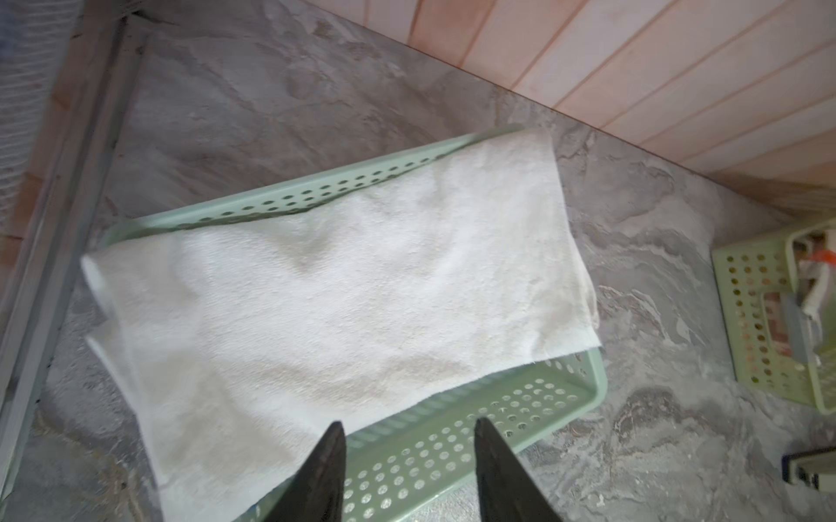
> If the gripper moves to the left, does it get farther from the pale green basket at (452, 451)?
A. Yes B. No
A
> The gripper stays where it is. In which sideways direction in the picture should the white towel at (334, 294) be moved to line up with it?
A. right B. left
A
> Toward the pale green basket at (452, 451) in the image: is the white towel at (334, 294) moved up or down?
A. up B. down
B
